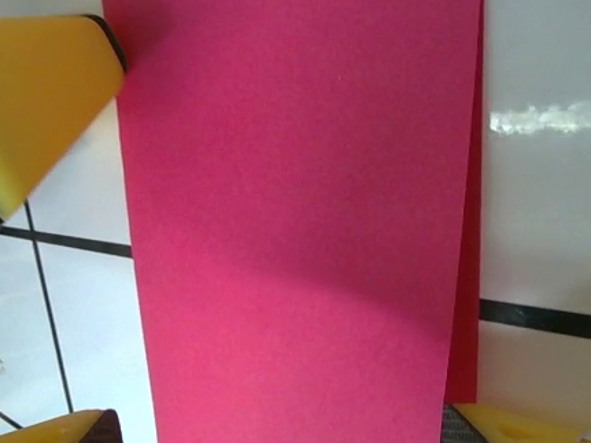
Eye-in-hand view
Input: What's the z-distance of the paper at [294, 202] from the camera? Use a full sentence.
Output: The z-distance from the camera to the paper at [294, 202] is 11.2 cm.
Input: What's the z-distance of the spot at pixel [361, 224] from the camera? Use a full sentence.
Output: The z-distance from the camera to the spot at pixel [361, 224] is 10.4 cm.
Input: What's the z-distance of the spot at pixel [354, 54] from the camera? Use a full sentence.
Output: The z-distance from the camera to the spot at pixel [354, 54] is 9.7 cm.
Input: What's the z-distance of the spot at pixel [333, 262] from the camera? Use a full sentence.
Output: The z-distance from the camera to the spot at pixel [333, 262] is 11.0 cm.
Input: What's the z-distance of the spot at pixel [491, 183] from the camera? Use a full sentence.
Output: The z-distance from the camera to the spot at pixel [491, 183] is 8.8 cm.
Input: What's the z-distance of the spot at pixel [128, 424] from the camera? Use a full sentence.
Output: The z-distance from the camera to the spot at pixel [128, 424] is 18.1 cm.
